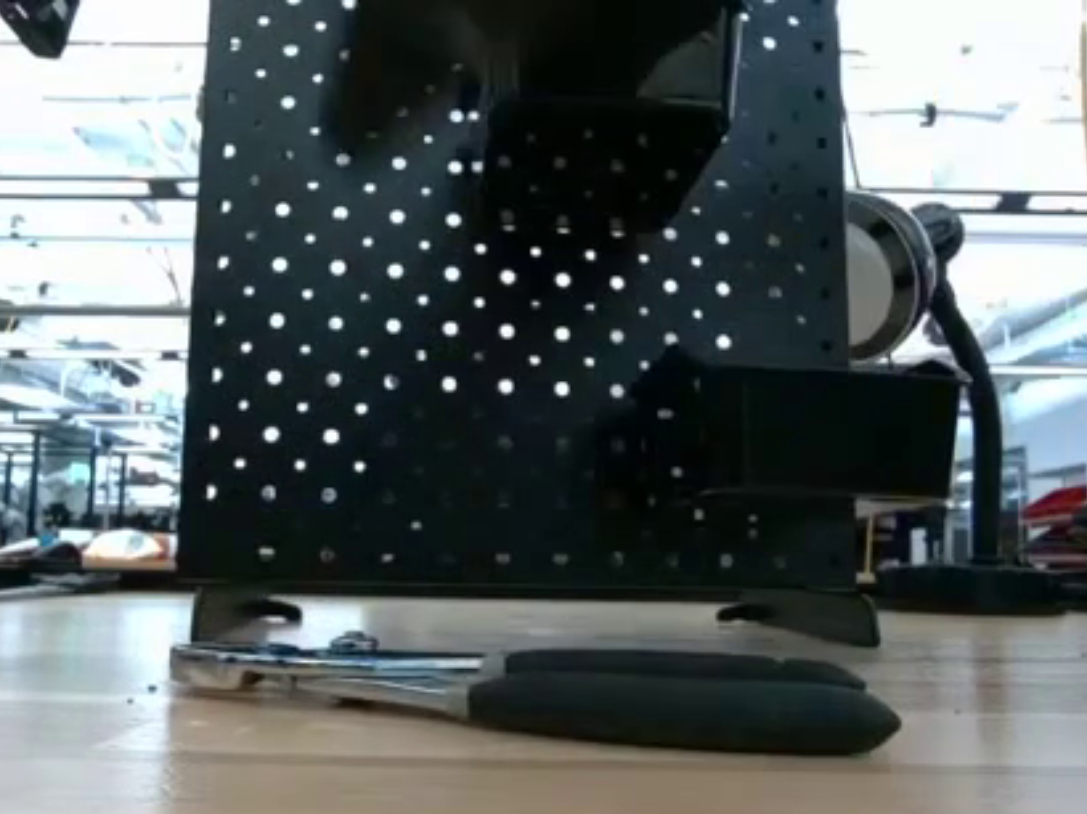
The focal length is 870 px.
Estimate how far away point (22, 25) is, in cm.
45.9
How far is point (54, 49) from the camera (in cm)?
47.9
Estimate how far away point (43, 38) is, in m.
0.469
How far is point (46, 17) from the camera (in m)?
0.485
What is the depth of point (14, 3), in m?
0.466
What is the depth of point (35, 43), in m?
0.474
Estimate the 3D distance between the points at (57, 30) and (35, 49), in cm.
1.7
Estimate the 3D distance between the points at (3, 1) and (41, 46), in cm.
2.5
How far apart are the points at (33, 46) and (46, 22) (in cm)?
2.0
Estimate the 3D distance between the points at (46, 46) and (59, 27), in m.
0.019
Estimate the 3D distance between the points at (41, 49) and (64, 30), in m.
0.018
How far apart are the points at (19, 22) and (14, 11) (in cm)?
0.6
